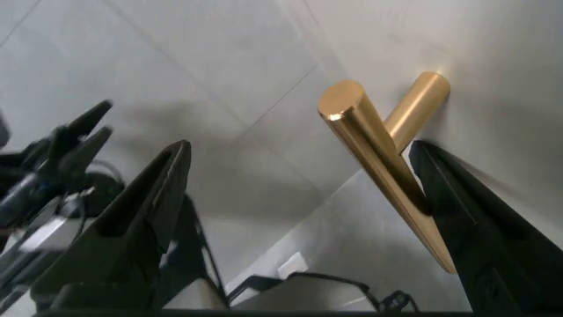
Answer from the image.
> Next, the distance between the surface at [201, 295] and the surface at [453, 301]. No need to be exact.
52 centimetres
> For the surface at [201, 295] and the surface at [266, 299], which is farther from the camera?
The surface at [266, 299]
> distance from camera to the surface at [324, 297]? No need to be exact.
63 centimetres
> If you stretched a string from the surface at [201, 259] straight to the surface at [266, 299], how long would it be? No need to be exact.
26 centimetres
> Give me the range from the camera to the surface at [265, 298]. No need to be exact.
69 centimetres
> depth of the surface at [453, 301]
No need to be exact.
61 centimetres
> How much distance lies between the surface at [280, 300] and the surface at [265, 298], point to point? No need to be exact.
4 centimetres
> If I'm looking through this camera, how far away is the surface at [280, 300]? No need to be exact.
67 centimetres
